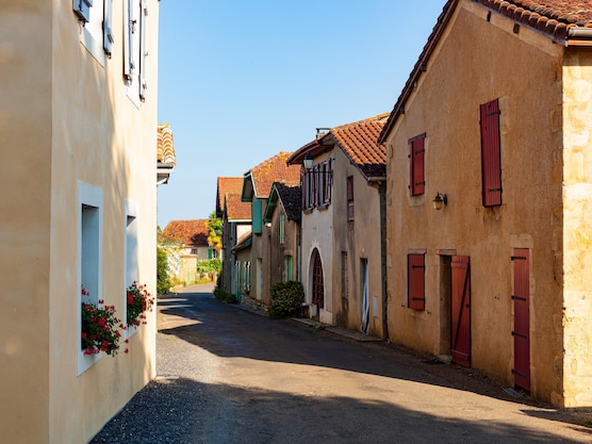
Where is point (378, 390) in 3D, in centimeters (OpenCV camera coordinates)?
(117, 239, 1117)

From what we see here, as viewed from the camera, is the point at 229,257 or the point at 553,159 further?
the point at 229,257

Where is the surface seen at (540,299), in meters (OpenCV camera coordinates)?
(3.26, 1.04, 10.50)

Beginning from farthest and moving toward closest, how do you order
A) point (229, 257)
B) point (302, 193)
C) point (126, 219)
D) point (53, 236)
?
point (229, 257), point (302, 193), point (126, 219), point (53, 236)

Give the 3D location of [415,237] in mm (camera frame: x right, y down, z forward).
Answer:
(2516, 336, 16536)

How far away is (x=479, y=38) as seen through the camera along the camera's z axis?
1280 cm

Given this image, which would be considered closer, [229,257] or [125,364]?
[125,364]

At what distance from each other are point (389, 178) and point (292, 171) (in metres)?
19.5

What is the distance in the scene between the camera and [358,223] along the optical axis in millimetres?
21452

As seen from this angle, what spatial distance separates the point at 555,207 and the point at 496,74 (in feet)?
9.55

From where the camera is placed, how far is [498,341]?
12.2 meters

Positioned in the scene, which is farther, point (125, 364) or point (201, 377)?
point (201, 377)

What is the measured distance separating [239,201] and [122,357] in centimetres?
3814

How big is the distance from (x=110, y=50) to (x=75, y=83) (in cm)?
151

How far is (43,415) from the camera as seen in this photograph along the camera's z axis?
18.1ft

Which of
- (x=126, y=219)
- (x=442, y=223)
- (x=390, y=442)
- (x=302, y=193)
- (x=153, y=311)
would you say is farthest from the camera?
(x=302, y=193)

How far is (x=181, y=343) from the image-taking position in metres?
18.4

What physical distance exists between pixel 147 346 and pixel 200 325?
13308 millimetres

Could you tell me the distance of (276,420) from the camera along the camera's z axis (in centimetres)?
899

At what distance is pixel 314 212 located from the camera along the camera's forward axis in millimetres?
26776

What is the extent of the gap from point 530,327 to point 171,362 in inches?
264

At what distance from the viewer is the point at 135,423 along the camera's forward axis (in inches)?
326

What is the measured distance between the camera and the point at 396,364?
1429 cm
